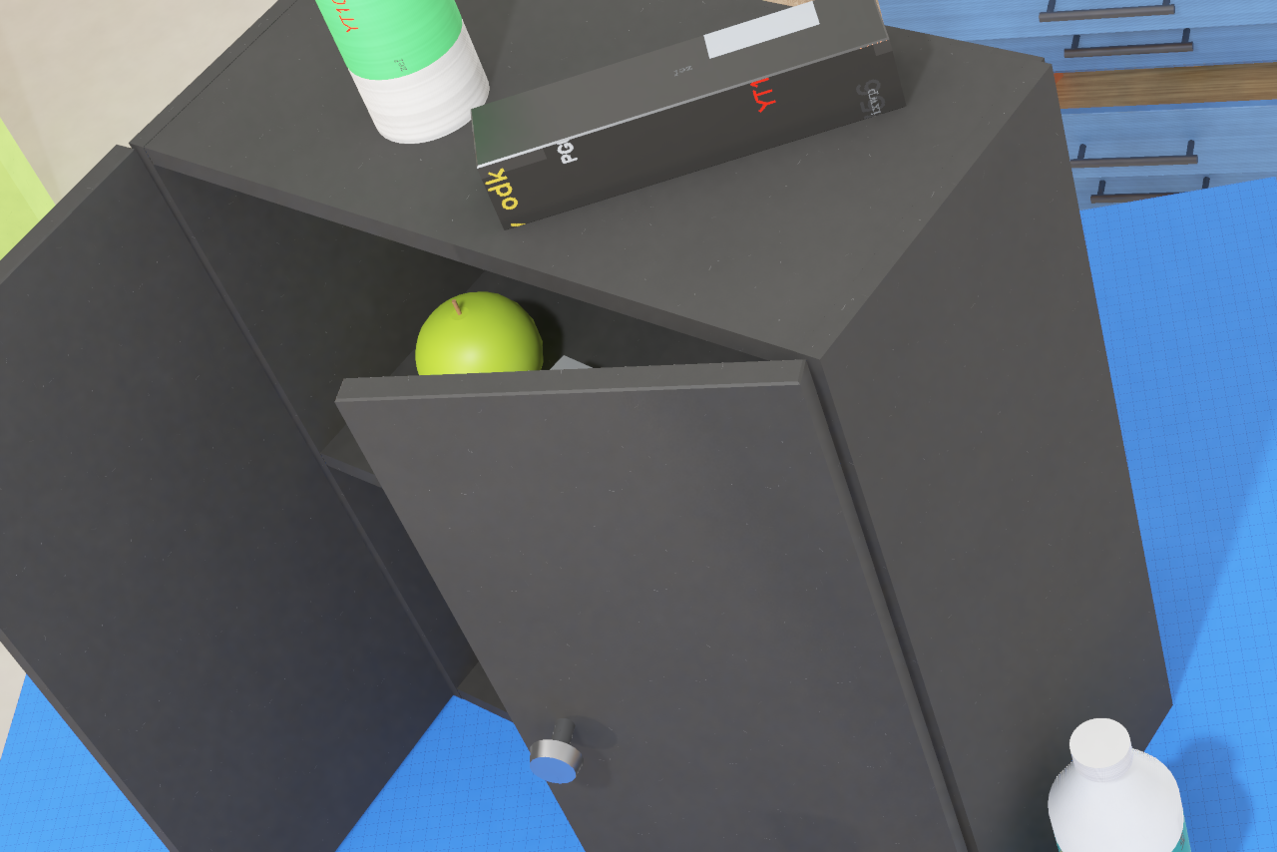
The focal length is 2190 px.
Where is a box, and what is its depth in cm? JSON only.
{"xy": [684, 108], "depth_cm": 96.4}
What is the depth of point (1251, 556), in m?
1.369
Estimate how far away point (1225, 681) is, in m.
1.312
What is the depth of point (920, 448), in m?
0.974
